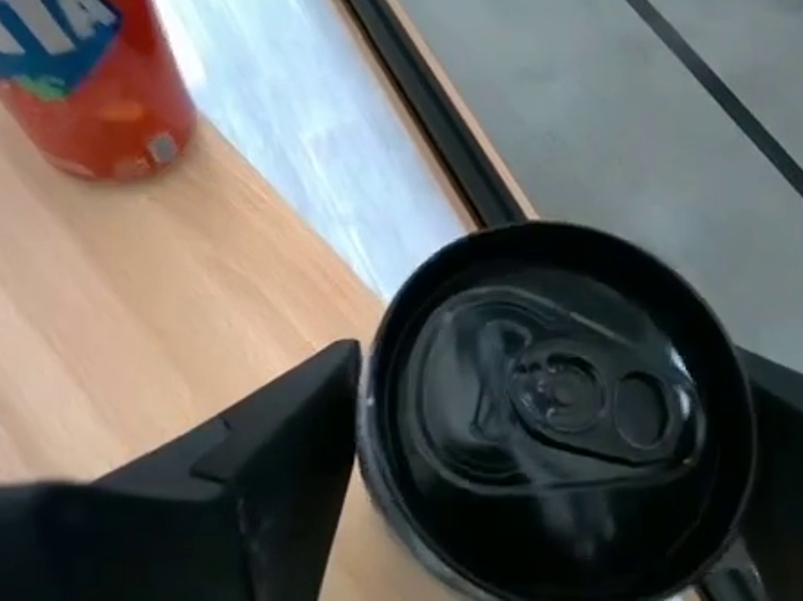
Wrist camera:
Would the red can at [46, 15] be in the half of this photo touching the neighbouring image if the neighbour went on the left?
Yes
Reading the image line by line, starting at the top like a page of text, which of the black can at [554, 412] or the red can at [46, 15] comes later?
The black can
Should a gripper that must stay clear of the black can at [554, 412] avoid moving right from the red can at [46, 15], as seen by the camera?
Yes
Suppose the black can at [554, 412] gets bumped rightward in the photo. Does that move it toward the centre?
No
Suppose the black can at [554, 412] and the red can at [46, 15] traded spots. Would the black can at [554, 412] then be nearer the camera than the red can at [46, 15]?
No
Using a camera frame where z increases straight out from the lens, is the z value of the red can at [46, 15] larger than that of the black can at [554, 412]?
Yes
